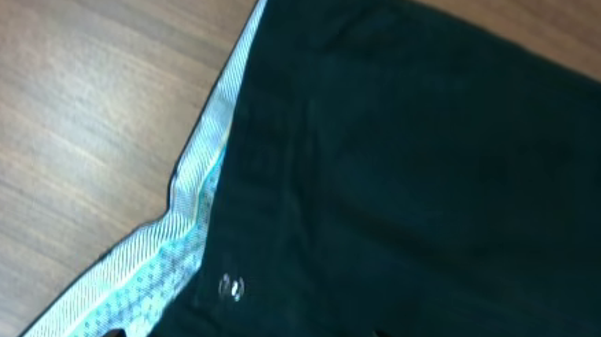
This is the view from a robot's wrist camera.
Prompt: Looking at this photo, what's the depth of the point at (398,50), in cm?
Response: It's about 31.7 cm away.

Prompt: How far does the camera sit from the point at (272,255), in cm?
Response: 28.4 cm from the camera.

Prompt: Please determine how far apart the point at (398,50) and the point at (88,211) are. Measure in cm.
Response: Around 23.2 cm, point to point.

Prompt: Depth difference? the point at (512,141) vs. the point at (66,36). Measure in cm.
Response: The point at (512,141) sits 4.5 cm further back.

